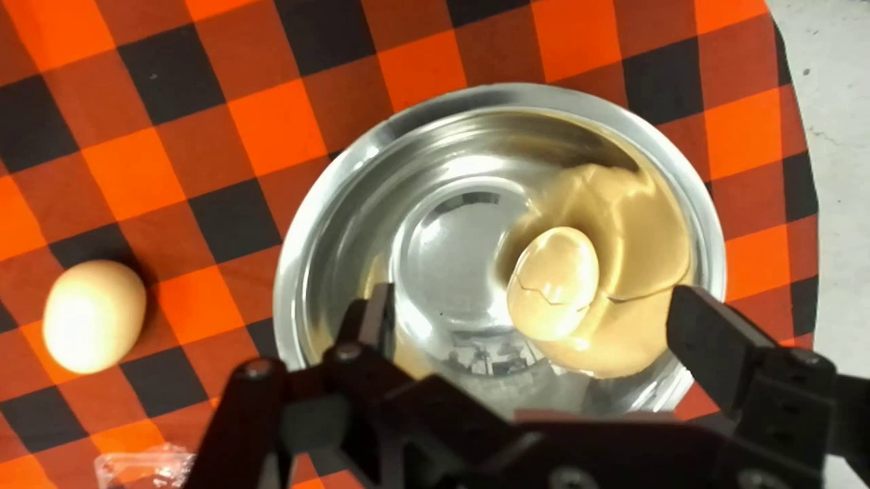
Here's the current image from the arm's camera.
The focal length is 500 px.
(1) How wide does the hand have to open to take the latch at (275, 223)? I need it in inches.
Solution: not visible
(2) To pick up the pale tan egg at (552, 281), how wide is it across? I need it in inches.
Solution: 1.9
